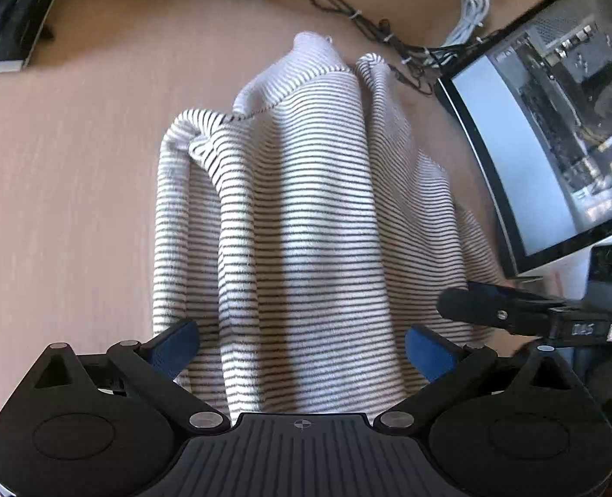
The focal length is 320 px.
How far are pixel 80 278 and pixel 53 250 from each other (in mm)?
19

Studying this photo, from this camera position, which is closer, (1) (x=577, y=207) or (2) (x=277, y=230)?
(2) (x=277, y=230)

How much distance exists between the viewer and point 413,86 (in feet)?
1.343

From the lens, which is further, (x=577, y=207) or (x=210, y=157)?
(x=577, y=207)

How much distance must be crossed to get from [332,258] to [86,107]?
167mm

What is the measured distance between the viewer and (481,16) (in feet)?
1.201

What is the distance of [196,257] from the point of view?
0.153 m

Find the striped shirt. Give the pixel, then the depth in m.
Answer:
(300,220), 0.163 m

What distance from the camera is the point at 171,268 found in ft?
0.466

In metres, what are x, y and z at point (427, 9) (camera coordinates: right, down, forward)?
(0.187, -0.370, 0.385)

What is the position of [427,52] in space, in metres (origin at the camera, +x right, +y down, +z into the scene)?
(0.197, -0.320, 0.444)

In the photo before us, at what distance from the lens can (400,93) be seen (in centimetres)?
37.6

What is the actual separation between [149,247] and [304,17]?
332 millimetres

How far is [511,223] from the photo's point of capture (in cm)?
38.3

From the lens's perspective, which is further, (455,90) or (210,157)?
(455,90)

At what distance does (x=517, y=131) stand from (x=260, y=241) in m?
0.420

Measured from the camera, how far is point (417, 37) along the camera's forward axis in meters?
0.440

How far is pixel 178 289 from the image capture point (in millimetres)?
141
